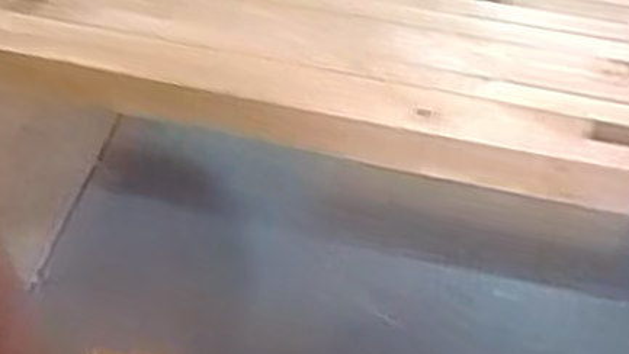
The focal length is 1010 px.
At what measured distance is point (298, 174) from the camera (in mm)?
745

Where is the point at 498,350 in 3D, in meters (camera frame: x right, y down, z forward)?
(0.115, 0.108, 0.628)

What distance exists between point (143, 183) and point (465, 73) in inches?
9.67

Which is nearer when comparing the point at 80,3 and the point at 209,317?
the point at 209,317

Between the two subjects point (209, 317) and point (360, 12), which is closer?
point (209, 317)

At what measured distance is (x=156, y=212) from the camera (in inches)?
28.48

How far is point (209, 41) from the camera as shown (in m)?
0.747

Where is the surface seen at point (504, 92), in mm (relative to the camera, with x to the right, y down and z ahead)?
(130, -58, 685)

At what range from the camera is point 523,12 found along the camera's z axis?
0.735m

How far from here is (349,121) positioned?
696 mm

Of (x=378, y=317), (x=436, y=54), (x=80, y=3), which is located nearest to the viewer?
(x=378, y=317)

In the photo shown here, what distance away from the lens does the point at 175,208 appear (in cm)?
72.6

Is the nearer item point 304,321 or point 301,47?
point 304,321

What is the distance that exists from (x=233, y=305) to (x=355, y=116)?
150 mm

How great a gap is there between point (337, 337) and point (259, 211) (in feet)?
0.384

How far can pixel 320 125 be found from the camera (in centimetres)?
70.8

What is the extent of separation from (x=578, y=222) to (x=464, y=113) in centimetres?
11.2

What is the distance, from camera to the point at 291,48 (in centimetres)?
73.5

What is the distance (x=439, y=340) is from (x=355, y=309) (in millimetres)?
58

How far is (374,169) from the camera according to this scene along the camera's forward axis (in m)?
0.740

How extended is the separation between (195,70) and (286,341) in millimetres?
210

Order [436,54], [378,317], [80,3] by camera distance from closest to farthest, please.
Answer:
[378,317], [436,54], [80,3]

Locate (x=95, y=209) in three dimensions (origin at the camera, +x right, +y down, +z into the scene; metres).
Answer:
(-0.154, 0.023, 0.728)
